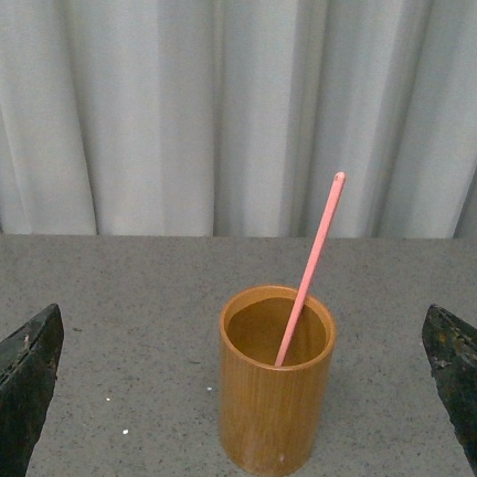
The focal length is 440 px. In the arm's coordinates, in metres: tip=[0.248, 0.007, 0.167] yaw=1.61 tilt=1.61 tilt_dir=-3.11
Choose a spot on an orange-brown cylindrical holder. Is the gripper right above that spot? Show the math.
Orange-brown cylindrical holder: pixel (269, 404)
Going straight down, the gripper lands: below the picture
Offset right in the picture ~ 0.034 m
Offset up in the picture ~ 0.122 m
Picture right, in the arm's axes = (cos(yaw), sin(yaw)) = (cos(1.61), sin(1.61)) = (-0.039, 0.999)
Picture up, in the arm's axes = (-sin(yaw), cos(yaw)) = (-0.999, -0.039)
Move = offset right * picture right + offset up * picture up = 0.034 * (-0.039, 0.999) + 0.122 * (-0.999, -0.039) = (-0.123, 0.029) m
Target = tip + move = (0.248, 0.007) + (-0.123, 0.029) = (0.125, 0.036) m
Distance to move = sqrt((-0.123)**2 + 0.029**2) = 0.126 m
Lined up (within 0.02 m)? 0.126 >= 0.02, so no
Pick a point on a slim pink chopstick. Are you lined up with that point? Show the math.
Slim pink chopstick: pixel (336, 190)
Going straight down, the gripper lands: below the picture
Offset right in the picture ~ 0.077 m
Offset up in the picture ~ 0.174 m
Picture right, in the arm's axes = (cos(yaw), sin(yaw)) = (cos(1.61), sin(1.61)) = (-0.039, 0.999)
Picture up, in the arm's axes = (-sin(yaw), cos(yaw)) = (-0.999, -0.039)
Move = offset right * picture right + offset up * picture up = 0.077 * (-0.039, 0.999) + 0.174 * (-0.999, -0.039) = (-0.177, 0.070) m
Target = tip + move = (0.248, 0.007) + (-0.177, 0.070) = (0.071, 0.077) m
Distance to move = sqrt((-0.177)**2 + 0.070**2) = 0.190 m
Lined up (within 0.02 m)? 0.190 >= 0.02, so no
